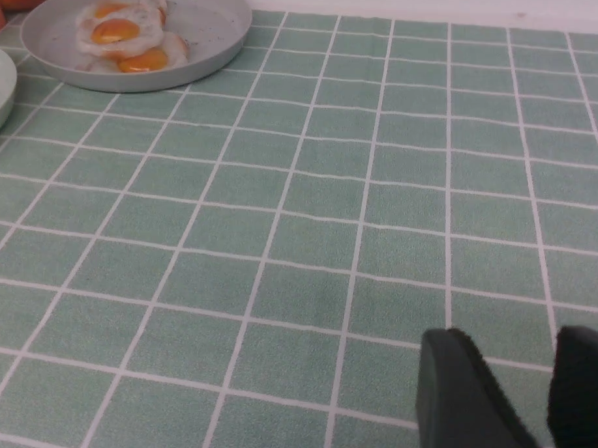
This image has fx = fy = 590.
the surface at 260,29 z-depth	52 cm.
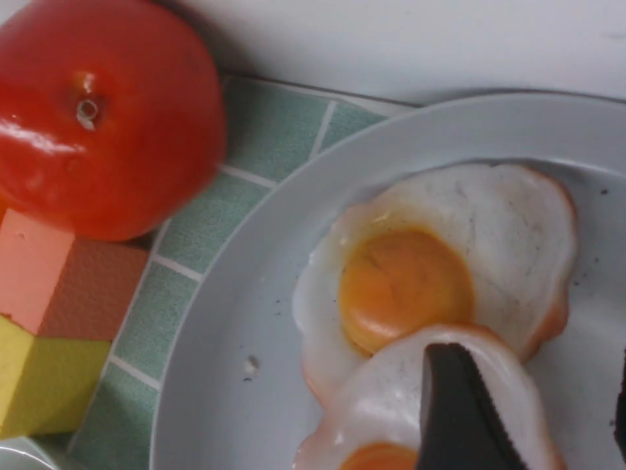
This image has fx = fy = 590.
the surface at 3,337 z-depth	20 cm.
